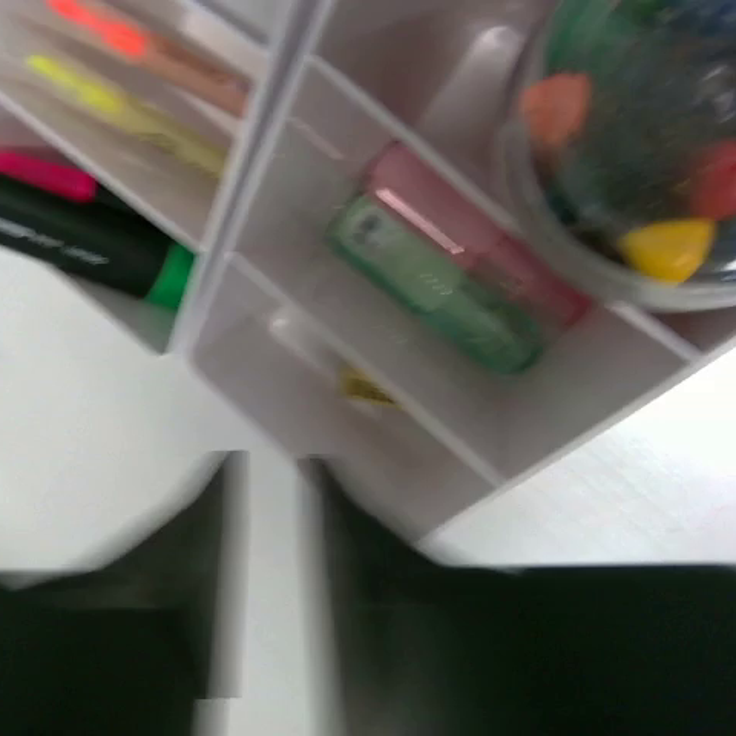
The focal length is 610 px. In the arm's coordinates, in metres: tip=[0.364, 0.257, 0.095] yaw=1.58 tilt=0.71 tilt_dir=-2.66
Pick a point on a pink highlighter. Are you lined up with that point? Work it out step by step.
Pink highlighter: pixel (404, 184)
Where the gripper would land if lowered vertically: (368, 373)
Gap right in the picture ≈ 0.015 m
Gap up in the picture ≈ 0.071 m
Picture right, in the arm's axes = (cos(yaw), sin(yaw)) = (cos(1.58), sin(1.58)) = (-0.009, 1.000)
Picture up, in the arm's axes = (-sin(yaw), cos(yaw)) = (-1.000, -0.009)
Move = gap right × picture right + gap up × picture up = 0.015 × (-0.009, 1.000) + 0.071 × (-1.000, -0.009) = (-0.071, 0.014) m
Target = tip + move = (0.364, 0.257) + (-0.071, 0.014) = (0.293, 0.271) m
Length of the move = √((-0.071)² + 0.014²) = 0.072 m
Lined up (within 0.02 m)? 0.072 ≥ 0.02, so no
